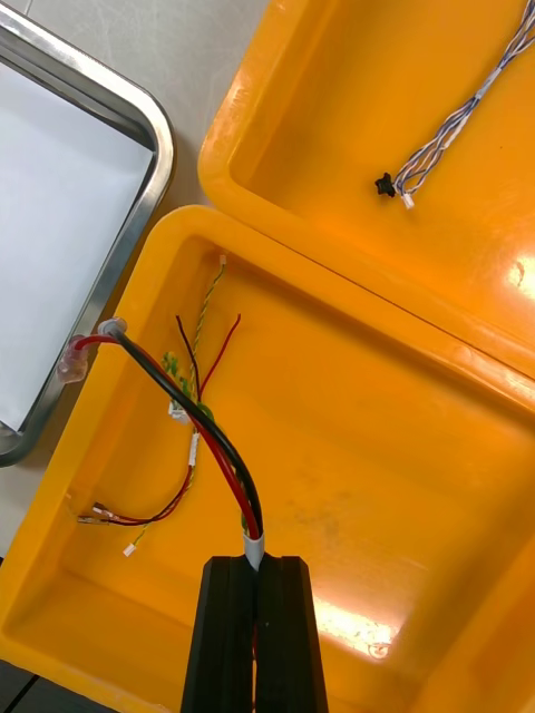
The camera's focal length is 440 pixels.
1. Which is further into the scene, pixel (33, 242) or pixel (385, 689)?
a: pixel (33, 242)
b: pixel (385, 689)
b
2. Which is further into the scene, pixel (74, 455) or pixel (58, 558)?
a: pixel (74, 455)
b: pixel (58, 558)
b
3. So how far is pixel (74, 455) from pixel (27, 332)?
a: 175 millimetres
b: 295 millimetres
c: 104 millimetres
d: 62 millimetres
c
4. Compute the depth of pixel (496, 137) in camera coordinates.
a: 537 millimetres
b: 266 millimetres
b
